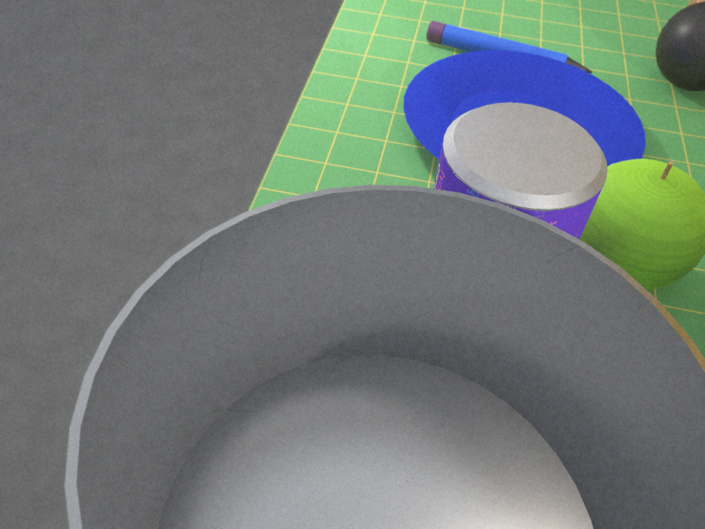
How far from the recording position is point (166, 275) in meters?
0.23

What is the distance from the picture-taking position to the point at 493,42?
0.55m

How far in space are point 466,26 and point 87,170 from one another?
142.3 cm

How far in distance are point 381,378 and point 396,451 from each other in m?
0.04

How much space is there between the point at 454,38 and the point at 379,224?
330 millimetres

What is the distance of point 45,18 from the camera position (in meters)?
2.27

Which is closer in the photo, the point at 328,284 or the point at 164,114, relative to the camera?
the point at 328,284

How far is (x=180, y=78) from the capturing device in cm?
208.1

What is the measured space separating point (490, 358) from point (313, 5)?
2342 mm

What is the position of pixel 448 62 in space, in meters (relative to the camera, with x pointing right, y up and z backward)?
(0.074, 0.156, -0.521)

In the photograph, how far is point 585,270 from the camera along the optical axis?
10.11 inches

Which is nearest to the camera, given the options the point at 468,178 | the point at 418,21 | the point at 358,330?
the point at 468,178

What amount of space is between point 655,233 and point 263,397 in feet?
0.71

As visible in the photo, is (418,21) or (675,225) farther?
(418,21)

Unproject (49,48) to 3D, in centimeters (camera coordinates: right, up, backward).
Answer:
(-96.5, 68.7, -214.6)

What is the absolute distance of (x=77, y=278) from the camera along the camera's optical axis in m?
1.52

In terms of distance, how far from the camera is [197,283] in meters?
0.25

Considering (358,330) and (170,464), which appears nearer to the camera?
(170,464)

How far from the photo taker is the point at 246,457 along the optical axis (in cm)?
30.7

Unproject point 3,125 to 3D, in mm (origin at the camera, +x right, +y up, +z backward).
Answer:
(-972, 387, -1875)

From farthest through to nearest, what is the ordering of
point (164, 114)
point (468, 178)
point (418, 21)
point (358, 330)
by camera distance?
1. point (164, 114)
2. point (418, 21)
3. point (358, 330)
4. point (468, 178)

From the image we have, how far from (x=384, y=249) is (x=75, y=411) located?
0.14 meters

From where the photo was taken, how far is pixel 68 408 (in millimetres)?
1308
